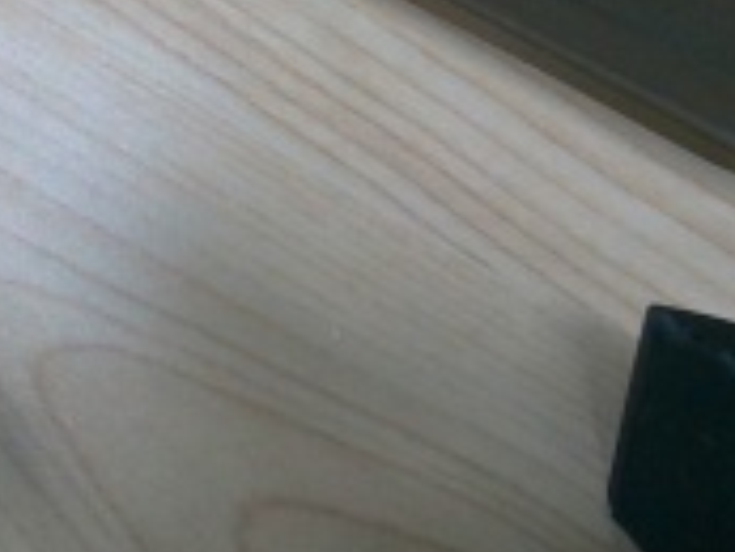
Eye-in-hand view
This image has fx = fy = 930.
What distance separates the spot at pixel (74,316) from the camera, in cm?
10.7
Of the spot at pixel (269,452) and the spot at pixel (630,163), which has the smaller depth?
spot at pixel (269,452)
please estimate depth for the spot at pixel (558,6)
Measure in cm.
13.6
